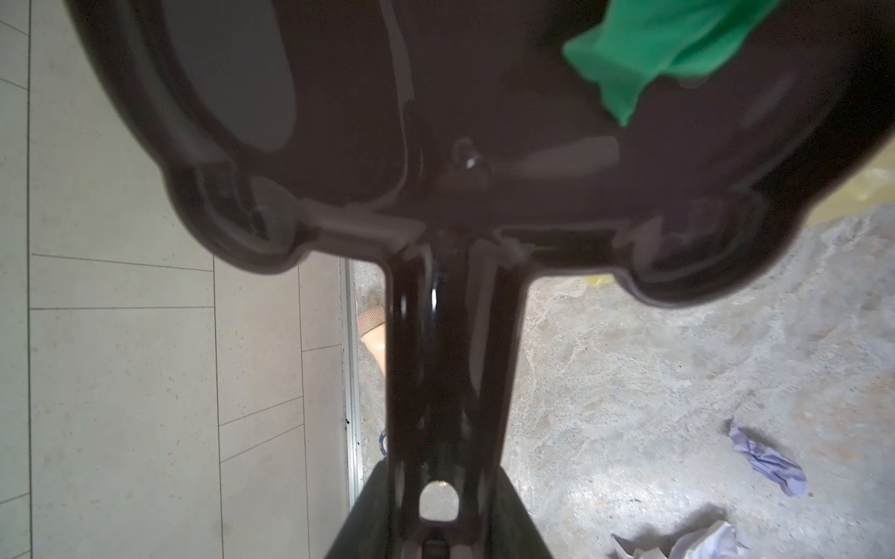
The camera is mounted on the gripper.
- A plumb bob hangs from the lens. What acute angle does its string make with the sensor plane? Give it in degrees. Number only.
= 72
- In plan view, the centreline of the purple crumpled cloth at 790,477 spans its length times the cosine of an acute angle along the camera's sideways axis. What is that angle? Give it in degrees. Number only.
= 36
